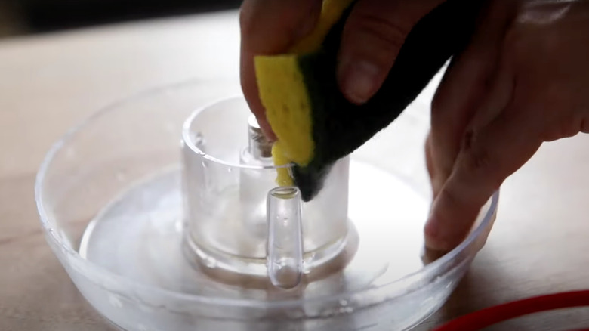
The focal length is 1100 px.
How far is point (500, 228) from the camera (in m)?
0.51
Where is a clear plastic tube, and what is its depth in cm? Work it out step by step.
Pixel: (285, 237)
Edges: (284, 187), (285, 288)
Size in the image = √((285 − 284)² + (288 − 187)²) = 101 px
Actual size ≈ 4.3 cm
Depth = focal length × actual size / size in the image = 1100 × 4.3 / 101 = 46.8 cm
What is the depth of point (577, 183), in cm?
54.2
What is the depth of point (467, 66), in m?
0.48
